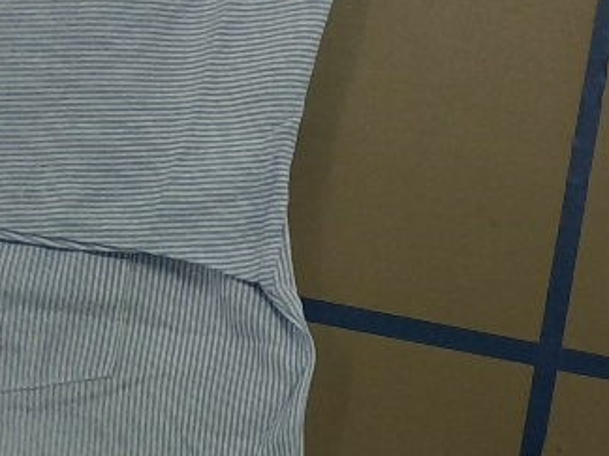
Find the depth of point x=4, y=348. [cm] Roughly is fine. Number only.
35
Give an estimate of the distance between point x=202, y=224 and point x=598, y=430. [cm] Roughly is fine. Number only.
19
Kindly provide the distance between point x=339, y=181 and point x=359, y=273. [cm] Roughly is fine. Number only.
4
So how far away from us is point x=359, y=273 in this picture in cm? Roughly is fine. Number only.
37
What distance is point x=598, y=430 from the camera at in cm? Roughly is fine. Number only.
38
